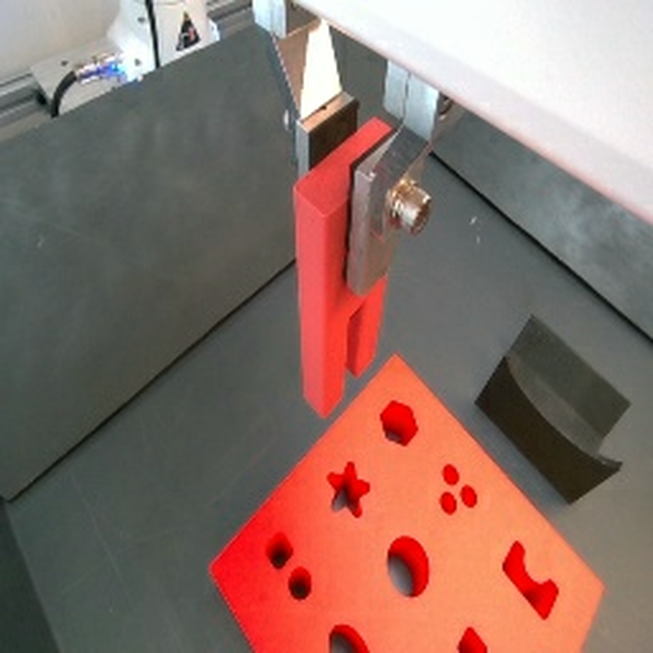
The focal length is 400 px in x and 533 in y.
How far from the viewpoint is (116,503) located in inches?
14.54

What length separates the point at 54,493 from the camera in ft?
1.21

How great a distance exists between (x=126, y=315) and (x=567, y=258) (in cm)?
56.1

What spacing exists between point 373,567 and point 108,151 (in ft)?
1.22

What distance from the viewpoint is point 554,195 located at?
0.54 m

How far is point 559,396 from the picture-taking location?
0.45m

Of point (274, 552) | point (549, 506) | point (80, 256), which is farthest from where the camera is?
point (549, 506)

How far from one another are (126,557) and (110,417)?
10.9cm

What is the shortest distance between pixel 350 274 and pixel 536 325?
0.40 metres

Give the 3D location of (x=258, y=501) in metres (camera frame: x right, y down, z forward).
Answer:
(-0.057, 0.123, 0.381)

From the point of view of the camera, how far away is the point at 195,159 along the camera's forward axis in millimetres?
429

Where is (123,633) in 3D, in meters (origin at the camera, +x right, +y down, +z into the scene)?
(-0.161, 0.188, 0.325)

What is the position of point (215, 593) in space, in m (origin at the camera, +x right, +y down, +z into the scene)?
(-0.090, 0.172, 0.344)

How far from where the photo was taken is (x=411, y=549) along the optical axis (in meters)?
0.34

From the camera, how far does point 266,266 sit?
490 millimetres

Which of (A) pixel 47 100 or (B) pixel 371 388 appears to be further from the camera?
(A) pixel 47 100

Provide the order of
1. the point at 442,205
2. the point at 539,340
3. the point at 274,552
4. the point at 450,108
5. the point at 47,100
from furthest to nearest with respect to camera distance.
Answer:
1. the point at 47,100
2. the point at 442,205
3. the point at 539,340
4. the point at 274,552
5. the point at 450,108

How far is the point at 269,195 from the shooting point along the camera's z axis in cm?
48.4

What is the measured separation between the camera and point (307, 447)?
40.8 centimetres

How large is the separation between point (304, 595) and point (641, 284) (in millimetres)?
498

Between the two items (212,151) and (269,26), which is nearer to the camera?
(269,26)

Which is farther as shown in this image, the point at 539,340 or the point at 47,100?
the point at 47,100

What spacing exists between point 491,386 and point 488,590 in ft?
0.52
